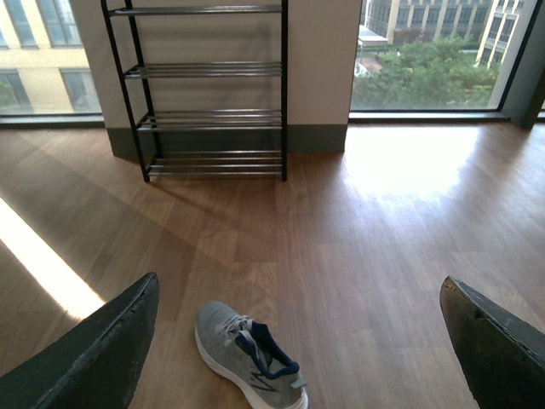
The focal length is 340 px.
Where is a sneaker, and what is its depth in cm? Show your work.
Pixel: (237, 347)
Opposite edges: (232, 381), (272, 339)
Span in the image = sqrt((272 - 232)^2 + (381 - 339)^2) = 58 px
Real span ≈ 9.2 cm
Distance = focal length * real span / span in the image = 340 * 9.2 / 58 = 53.9 cm
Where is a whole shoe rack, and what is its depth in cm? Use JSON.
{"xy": [235, 162], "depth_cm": 130.7}
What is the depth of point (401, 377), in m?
0.584
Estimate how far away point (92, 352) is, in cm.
6.8
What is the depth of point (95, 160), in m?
1.349
